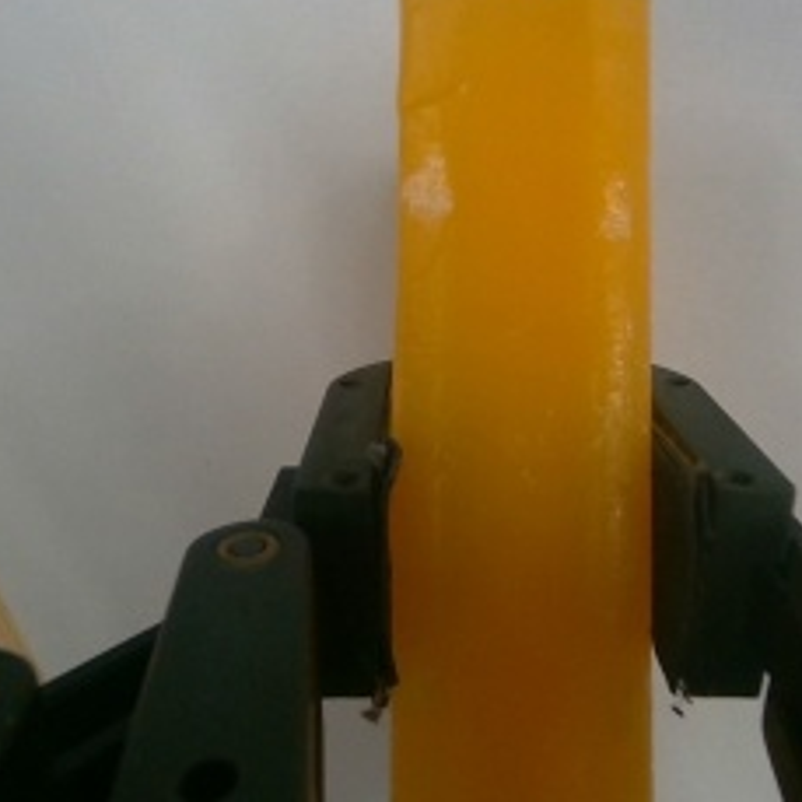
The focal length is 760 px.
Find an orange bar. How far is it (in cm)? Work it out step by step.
Location: (520, 530)
Endpoints: (393, 381), (646, 381)
Apparent size = 646 - 393 = 253 px
True size ≈ 2.7 cm
Distance = focal length × true size / apparent size = 760 × 2.7 / 253 = 8.1 cm
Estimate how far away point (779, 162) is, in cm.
14.8
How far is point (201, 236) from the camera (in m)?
0.150
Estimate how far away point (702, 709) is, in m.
0.145
